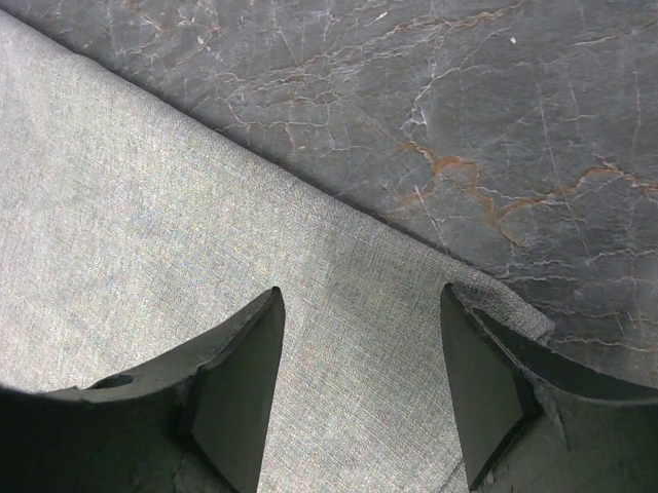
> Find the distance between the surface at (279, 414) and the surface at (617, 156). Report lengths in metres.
0.155 m.
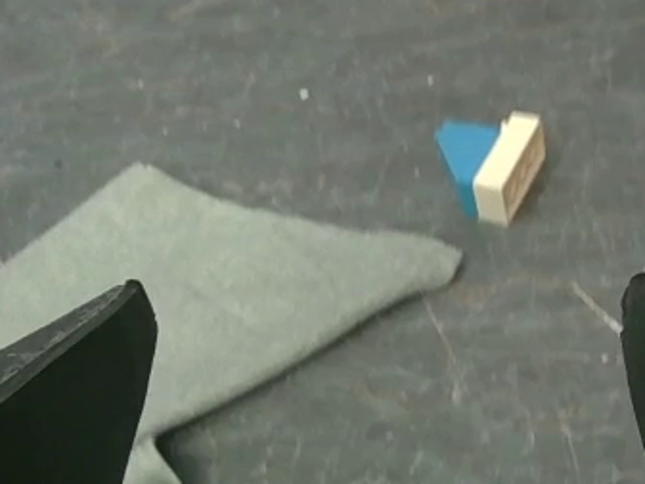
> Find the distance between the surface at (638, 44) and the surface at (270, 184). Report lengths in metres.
0.276 m.
